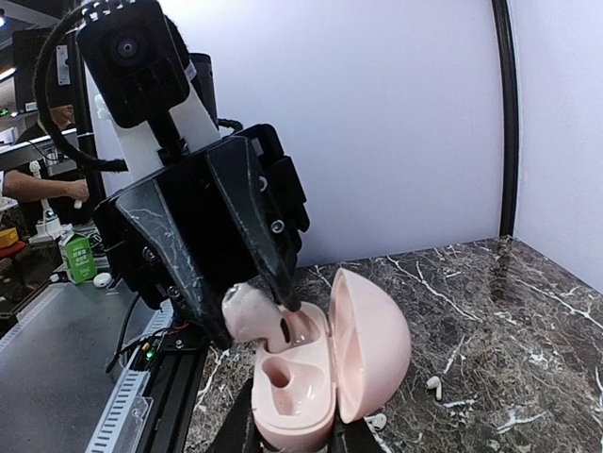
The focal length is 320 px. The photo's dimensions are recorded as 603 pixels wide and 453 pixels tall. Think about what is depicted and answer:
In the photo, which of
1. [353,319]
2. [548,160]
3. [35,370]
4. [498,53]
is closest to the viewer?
[353,319]

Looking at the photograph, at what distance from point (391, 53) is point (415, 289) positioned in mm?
495

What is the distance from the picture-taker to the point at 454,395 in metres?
0.315

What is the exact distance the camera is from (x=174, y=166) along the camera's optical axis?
0.137 meters

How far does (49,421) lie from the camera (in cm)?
29.8

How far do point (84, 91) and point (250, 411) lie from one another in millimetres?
781

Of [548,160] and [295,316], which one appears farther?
[548,160]

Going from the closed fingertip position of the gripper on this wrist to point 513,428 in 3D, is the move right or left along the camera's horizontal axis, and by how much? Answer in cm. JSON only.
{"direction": "right", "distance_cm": 23.8}

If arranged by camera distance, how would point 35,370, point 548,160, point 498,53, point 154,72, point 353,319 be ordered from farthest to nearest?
point 498,53, point 548,160, point 35,370, point 154,72, point 353,319

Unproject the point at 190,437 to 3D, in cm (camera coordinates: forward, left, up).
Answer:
(30.3, 11.6, -23.9)

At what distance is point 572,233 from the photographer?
0.505 m

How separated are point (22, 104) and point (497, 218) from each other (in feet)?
4.216

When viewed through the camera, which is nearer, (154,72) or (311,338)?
(311,338)

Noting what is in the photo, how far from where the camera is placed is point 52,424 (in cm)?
29.4

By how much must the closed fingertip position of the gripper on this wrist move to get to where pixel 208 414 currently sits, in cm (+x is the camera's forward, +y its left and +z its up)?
(24.3, 10.2, -17.4)

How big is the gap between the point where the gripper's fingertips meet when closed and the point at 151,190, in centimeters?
9.2

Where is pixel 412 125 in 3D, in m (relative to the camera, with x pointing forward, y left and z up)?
(0.665, -0.267, 0.226)

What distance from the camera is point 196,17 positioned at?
56.5 cm

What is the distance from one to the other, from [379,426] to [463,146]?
645 mm

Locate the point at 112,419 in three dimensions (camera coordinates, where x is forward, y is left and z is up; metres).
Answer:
(0.319, 0.230, -0.245)

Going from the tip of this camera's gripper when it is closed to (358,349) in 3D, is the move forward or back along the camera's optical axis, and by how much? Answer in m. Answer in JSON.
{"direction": "back", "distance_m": 0.026}

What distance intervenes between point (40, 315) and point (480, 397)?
836 millimetres

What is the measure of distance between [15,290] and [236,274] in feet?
11.419

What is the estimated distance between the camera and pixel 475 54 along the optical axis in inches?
24.22

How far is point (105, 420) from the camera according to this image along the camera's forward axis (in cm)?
31.6

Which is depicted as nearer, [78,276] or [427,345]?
[427,345]

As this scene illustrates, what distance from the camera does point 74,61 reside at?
574 mm
